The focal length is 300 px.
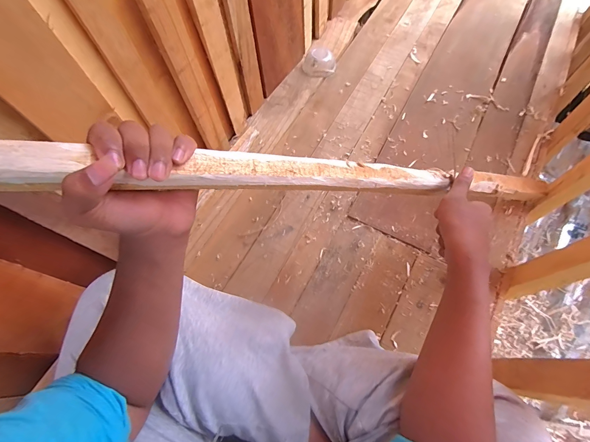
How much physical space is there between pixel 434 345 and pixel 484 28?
100.9 cm

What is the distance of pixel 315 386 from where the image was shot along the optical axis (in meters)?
0.434

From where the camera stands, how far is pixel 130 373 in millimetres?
332

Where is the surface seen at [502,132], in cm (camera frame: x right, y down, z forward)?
(51.7, -22.0, 73.5)

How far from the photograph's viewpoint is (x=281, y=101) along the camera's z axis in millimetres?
816

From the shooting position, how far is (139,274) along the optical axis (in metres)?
0.294

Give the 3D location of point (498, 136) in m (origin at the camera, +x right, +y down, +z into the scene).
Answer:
(0.504, -0.208, 0.730)

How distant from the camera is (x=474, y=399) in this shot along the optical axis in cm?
30.8

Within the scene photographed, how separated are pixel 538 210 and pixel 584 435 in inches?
31.34

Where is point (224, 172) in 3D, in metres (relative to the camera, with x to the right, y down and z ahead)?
(-0.062, -0.043, 0.260)

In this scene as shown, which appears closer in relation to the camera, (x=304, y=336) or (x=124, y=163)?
(x=124, y=163)

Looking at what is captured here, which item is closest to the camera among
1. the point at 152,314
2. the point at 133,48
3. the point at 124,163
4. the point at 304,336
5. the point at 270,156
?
the point at 124,163

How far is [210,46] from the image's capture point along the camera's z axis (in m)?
0.556

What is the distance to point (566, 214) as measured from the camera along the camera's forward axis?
106.2cm

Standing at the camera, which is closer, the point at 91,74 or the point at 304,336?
the point at 91,74

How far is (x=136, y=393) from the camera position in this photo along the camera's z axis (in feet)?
1.103

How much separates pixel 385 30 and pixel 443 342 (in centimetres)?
95.0

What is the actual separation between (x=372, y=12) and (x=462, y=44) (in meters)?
0.313

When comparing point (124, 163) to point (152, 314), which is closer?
point (124, 163)

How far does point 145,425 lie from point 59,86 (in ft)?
1.417

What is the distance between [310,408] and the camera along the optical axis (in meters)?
0.426

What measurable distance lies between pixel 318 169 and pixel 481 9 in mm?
1057

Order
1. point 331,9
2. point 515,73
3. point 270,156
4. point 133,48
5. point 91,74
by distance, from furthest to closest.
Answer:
point 331,9, point 515,73, point 133,48, point 91,74, point 270,156
